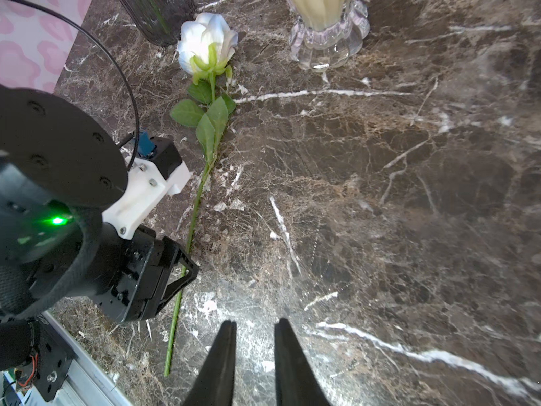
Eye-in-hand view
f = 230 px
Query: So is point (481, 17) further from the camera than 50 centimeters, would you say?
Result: No.
